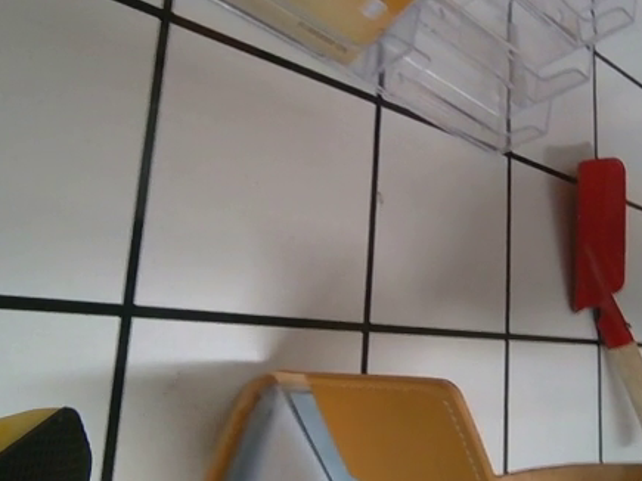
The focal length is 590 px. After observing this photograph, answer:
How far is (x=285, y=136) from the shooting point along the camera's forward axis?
0.23m

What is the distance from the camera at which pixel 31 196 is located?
0.563 ft

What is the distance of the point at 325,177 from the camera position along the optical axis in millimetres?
237

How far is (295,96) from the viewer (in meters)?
0.23

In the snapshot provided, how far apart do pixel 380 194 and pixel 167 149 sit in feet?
0.32

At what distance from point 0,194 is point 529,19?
0.30 meters

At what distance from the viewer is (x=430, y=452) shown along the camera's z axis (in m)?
0.17

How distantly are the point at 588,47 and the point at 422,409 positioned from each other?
0.32 m

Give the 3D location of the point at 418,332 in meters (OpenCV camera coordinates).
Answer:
(0.044, 0.042, 0.262)

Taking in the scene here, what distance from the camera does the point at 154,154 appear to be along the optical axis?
0.639 ft

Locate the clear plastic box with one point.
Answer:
[511, 31]

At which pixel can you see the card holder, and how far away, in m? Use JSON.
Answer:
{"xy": [444, 459], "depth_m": 0.173}

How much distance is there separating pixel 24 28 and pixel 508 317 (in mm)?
250

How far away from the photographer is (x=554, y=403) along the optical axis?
325 millimetres

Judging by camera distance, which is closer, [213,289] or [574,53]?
[213,289]

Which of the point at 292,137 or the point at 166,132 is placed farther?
the point at 292,137

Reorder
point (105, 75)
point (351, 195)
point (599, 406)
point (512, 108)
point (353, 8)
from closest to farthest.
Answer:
point (105, 75) → point (353, 8) → point (351, 195) → point (512, 108) → point (599, 406)

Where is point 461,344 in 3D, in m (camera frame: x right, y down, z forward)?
(0.068, 0.050, 0.280)

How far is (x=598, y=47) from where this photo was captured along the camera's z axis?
39.7cm

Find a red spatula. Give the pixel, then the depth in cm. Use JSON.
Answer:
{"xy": [599, 238], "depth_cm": 35.2}
